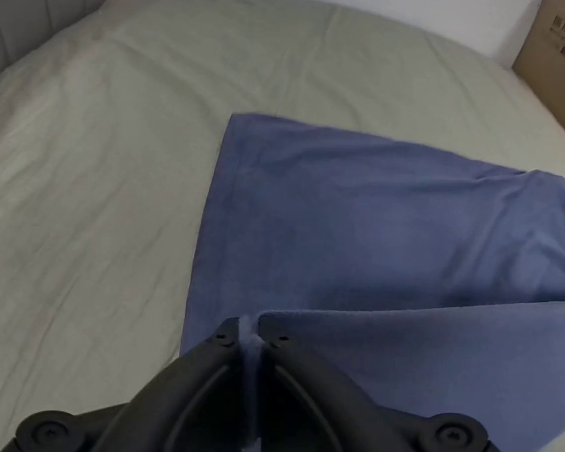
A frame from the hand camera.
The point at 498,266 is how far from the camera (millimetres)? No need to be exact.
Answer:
220
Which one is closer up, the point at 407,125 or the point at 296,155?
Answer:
point at 296,155
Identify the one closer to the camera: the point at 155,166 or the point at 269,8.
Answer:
point at 155,166
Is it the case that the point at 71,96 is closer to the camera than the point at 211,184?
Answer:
no
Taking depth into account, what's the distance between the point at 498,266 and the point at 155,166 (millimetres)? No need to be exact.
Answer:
327
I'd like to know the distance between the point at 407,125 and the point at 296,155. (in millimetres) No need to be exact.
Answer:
169
